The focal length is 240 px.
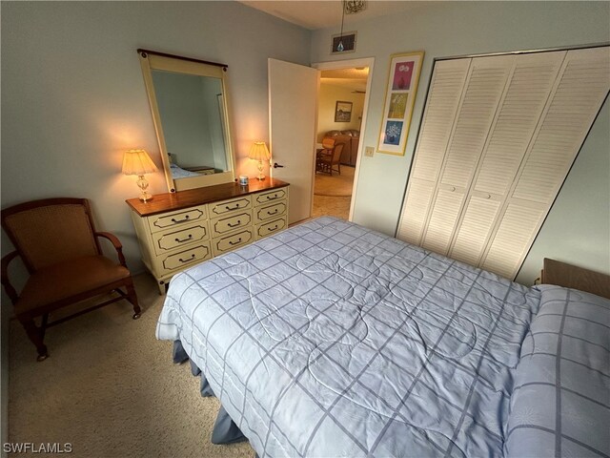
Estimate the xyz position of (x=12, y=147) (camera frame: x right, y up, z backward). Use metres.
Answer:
(-1.90, 0.53, -1.56)

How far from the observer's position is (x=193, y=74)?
217 cm

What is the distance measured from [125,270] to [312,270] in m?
1.38

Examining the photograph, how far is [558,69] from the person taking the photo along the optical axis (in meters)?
1.68

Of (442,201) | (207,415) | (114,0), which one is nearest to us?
(207,415)

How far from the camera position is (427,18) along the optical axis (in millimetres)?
2092

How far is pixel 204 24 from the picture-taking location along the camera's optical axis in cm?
211

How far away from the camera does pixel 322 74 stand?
15.3ft

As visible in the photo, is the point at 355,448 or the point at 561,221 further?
the point at 561,221

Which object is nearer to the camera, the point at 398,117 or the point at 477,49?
the point at 477,49

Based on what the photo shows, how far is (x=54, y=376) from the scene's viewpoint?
4.72 ft

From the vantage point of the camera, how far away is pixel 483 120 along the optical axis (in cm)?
203

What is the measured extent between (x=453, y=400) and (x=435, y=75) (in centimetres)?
247

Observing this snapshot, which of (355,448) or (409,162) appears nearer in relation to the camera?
(355,448)

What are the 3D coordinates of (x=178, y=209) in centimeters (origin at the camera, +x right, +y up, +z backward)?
(-105, 16, -199)

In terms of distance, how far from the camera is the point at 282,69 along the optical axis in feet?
8.62

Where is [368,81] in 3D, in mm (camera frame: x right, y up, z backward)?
(677, 1573, -2566)

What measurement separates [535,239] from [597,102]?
1013 mm

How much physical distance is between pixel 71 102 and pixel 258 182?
160 cm

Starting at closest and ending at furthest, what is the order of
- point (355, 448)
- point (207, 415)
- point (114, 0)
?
point (355, 448)
point (207, 415)
point (114, 0)

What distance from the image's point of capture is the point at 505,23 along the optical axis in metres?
1.79

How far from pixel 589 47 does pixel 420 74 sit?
1.06m

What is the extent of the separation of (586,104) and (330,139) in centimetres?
545
